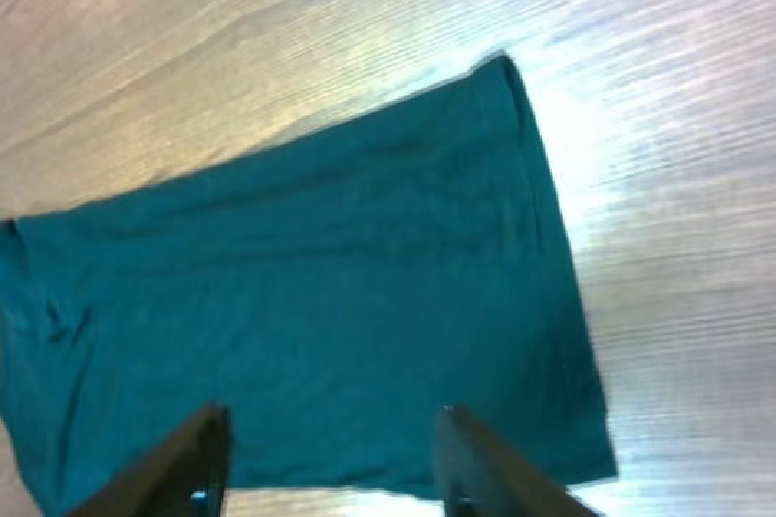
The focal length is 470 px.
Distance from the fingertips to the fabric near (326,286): 29.0 centimetres.
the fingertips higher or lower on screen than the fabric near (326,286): Lower.
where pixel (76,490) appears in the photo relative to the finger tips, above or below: Below.
